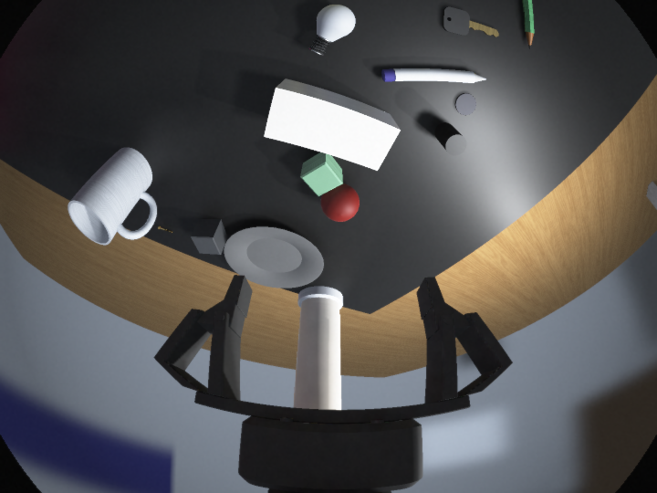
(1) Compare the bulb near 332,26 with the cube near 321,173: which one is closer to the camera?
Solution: bulb
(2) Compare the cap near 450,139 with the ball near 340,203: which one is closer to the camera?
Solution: cap
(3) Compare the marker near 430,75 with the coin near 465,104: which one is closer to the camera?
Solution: marker
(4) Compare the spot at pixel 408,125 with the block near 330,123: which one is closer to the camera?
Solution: block near 330,123
